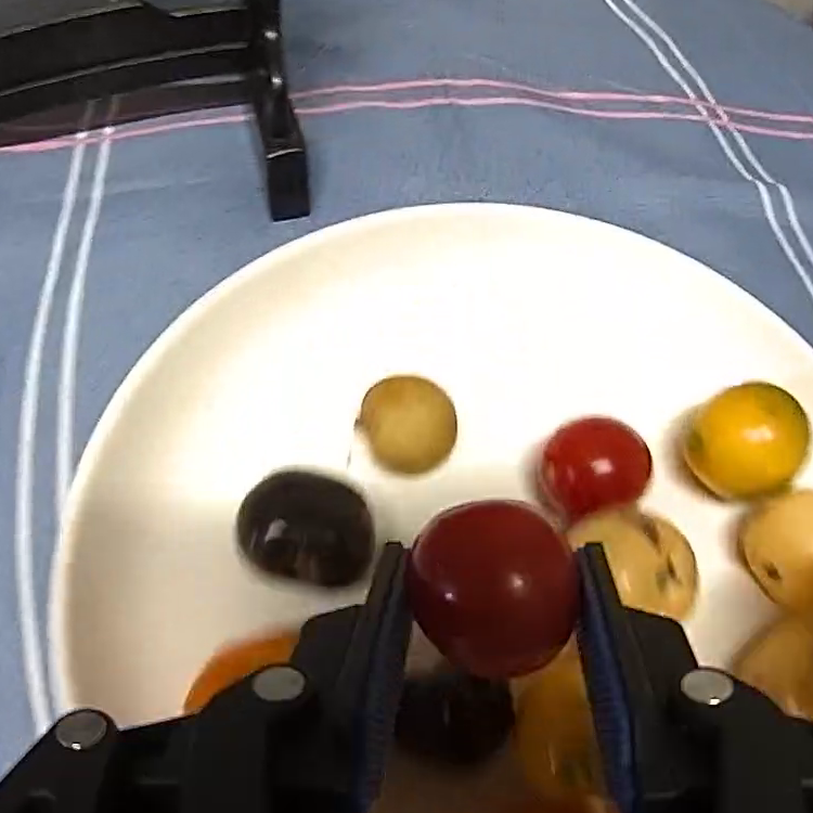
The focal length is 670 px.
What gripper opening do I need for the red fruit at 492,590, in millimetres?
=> 29mm
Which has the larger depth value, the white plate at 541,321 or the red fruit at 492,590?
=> the white plate
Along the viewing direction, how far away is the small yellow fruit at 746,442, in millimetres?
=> 189mm
